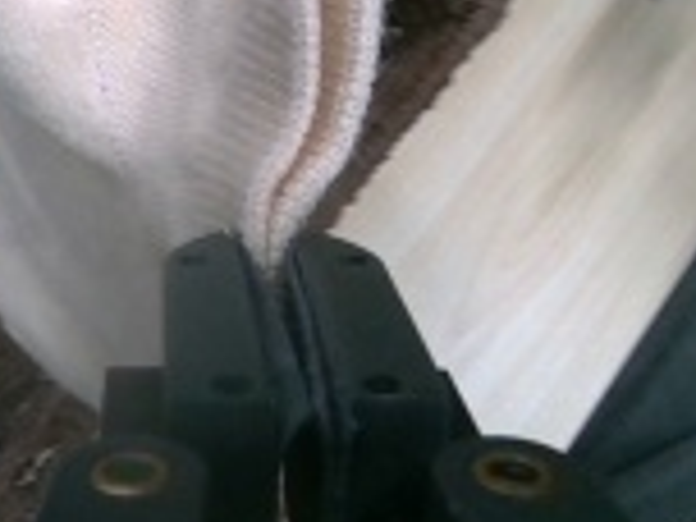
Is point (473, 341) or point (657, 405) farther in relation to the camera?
point (657, 405)

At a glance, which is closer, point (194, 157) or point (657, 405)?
point (194, 157)

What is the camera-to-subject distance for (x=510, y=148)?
1.438 feet

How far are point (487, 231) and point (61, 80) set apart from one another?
12.44 inches

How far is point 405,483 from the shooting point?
8.3 centimetres

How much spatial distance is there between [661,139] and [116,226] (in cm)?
37.4

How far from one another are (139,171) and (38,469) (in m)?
0.174

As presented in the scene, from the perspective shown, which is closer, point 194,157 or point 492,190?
point 194,157

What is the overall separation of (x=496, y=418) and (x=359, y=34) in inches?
13.11

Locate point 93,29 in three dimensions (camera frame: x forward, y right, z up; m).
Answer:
(0.127, -0.034, 0.031)

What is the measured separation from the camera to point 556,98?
1.481 ft

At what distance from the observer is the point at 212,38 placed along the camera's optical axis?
4.68 inches

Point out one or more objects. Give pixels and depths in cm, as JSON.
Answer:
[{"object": "peach sock", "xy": [139, 66], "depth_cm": 12.8}]

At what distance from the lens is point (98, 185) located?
0.143 meters

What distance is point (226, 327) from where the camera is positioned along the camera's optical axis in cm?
8.9

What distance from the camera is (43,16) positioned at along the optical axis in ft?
0.414

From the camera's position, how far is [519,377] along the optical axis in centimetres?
43.2

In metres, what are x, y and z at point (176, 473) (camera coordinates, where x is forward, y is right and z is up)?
(0.070, -0.012, -0.015)
